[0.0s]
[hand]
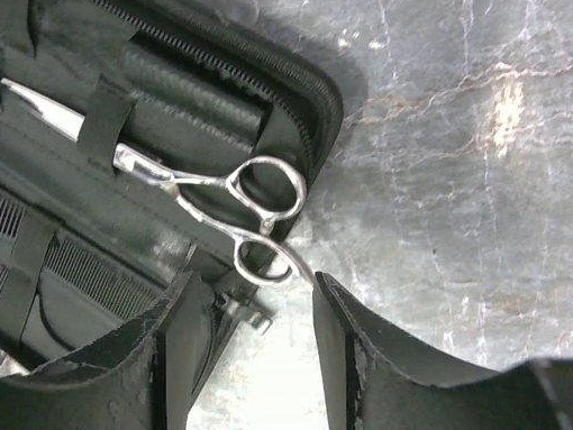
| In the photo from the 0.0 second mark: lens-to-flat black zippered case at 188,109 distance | 162 millimetres. |
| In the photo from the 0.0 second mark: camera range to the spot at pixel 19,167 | 205 millimetres. |
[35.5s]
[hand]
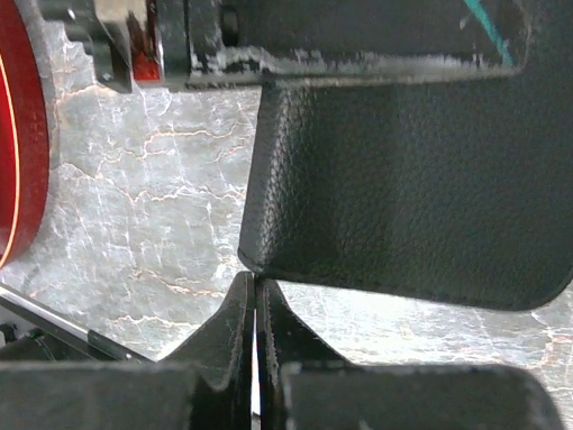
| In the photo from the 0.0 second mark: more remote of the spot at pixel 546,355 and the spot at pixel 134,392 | The spot at pixel 546,355. |
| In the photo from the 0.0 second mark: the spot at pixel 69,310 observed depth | 224 millimetres. |
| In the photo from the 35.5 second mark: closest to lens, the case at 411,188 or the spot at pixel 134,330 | The case at 411,188. |
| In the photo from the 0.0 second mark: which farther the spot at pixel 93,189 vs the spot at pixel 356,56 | The spot at pixel 93,189. |
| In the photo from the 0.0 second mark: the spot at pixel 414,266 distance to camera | 171 millimetres. |
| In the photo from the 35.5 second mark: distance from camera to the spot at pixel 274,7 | 85 millimetres. |
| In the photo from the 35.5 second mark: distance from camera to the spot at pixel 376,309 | 197 millimetres. |
